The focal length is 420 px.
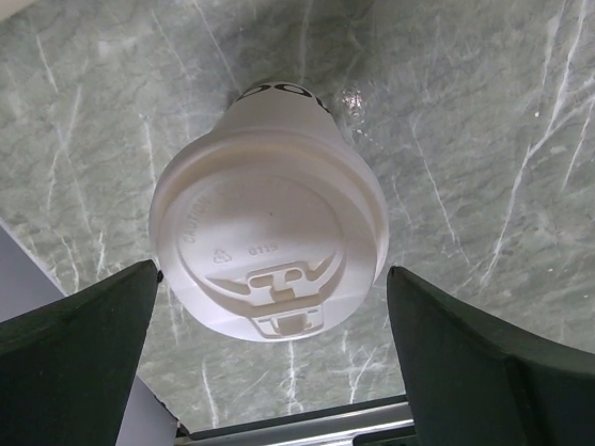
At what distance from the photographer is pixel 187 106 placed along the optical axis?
23.8cm

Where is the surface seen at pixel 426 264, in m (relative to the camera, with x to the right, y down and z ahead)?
(0.093, 0.030, 0.304)

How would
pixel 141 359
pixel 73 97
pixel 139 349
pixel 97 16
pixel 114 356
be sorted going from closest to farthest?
1. pixel 114 356
2. pixel 139 349
3. pixel 97 16
4. pixel 73 97
5. pixel 141 359

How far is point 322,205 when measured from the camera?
13.2cm

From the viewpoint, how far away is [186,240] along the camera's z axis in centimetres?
13.7

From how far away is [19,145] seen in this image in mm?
251

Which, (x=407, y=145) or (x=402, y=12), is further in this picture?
(x=407, y=145)

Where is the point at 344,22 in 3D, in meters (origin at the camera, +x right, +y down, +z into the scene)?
(0.024, -0.103, 0.214)

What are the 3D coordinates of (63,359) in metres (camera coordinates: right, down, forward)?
(-0.050, 0.029, 0.087)

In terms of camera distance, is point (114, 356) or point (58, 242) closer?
point (114, 356)

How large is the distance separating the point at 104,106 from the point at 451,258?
249 mm

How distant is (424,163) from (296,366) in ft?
0.701

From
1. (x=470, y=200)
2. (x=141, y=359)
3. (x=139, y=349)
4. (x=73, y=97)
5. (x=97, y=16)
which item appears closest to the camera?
(x=139, y=349)

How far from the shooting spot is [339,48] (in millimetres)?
221

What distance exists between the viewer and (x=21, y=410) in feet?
0.239

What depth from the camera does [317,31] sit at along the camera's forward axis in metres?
0.217

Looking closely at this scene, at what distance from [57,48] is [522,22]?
0.245 meters

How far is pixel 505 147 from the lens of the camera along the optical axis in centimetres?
25.3

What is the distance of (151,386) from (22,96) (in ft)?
0.911

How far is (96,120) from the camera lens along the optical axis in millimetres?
242

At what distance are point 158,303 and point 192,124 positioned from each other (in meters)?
0.155

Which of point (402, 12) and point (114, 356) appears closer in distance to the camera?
point (114, 356)

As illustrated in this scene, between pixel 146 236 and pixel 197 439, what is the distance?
0.286 meters
